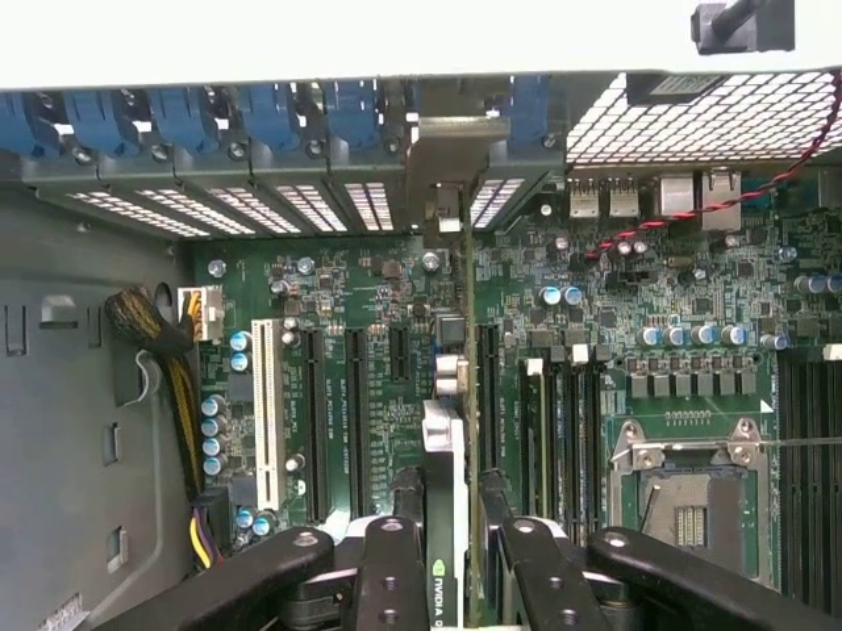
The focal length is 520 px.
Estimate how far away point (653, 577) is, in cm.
8.7
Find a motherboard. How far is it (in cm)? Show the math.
Position in the image: (647, 368)
Edges: (201, 387), (817, 387)
Apparent size = 817 - 201 = 616 px
True size: about 29.3 cm
Distance = focal length * true size / apparent size = 520 * 29.3 / 616 = 24.7 cm
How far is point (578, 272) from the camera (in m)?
0.246
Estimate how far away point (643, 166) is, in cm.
21.0
